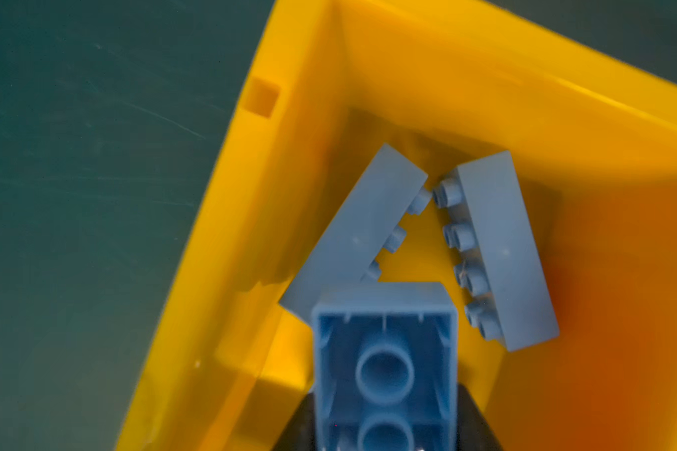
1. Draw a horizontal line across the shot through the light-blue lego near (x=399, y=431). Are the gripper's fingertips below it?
no
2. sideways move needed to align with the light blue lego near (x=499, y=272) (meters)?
0.043 m right
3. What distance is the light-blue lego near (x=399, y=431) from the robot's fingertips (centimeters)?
2.0 cm
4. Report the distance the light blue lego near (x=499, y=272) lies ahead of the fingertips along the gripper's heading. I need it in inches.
1.3 in
